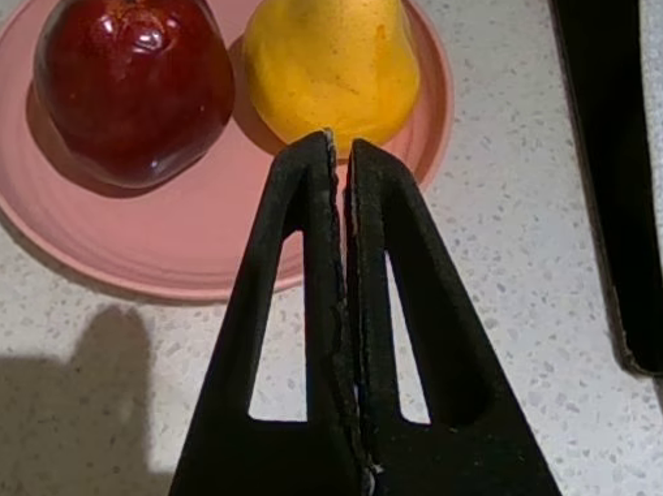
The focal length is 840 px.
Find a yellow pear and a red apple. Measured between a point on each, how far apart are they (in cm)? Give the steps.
Yellow pear: at (328, 33), depth ≈ 27.4 cm
Red apple: at (132, 52), depth ≈ 25.9 cm
Difference across the image ≈ 6.3 cm
Depth difference = 27.4 - 25.9 = 1.5 cm
Distance = √(difference across the image² + depth difference²) = √(6.3² + 1.5²) = 6.5 cm
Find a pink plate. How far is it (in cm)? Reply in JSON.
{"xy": [155, 241], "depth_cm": 30.1}
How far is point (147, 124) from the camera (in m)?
0.272
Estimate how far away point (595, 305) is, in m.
0.301
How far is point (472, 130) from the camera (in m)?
0.342
